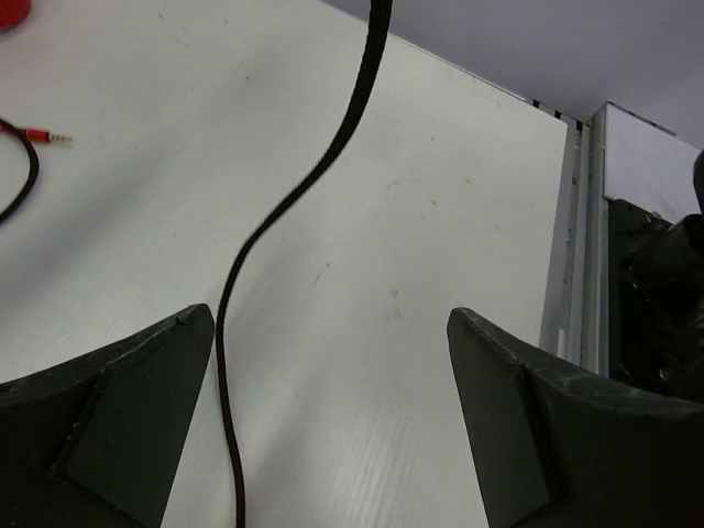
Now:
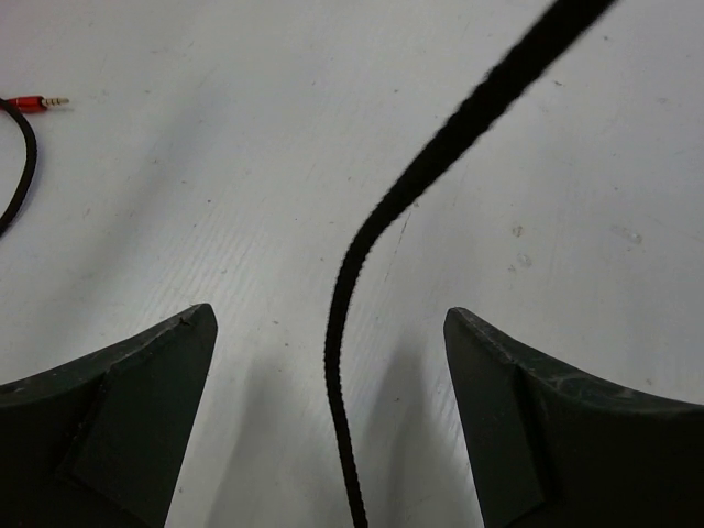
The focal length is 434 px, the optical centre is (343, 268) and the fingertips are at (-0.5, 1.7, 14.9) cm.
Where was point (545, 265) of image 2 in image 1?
[411, 320]
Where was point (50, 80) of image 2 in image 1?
[56, 122]
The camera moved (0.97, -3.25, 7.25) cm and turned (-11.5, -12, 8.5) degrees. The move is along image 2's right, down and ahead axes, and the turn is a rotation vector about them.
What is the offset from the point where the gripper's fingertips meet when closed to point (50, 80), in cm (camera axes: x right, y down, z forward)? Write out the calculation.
In image 1: (56, 122)
Lens distortion: small
Corrected for the turn = (56, 122) rotated by (11.5, 12, -8.5) degrees = (133, 78)
Parallax in x = 133 - 50 = 83 px
Pixels from centre = 133 - 343 = -210 px
Depth = (focal length * move right - pixels from centre * move ahead) / parallax = (434 * 0.97 - (-210) * 7.25) / 83 = (420.98 - (-1522.5)) / 83 = 1943.48 / 83 = 23.4 cm
Right of the camera ~ -16.1 cm
Down from the camera ~ -10.3 cm
From the fingertips = (right, down, depth) - fingertips = (-16.1, -10.3, 23.4) - (-0.5, 1.7, 14.9) = (-15.6, -12.0, 8.5) cm
Between the fingers? no
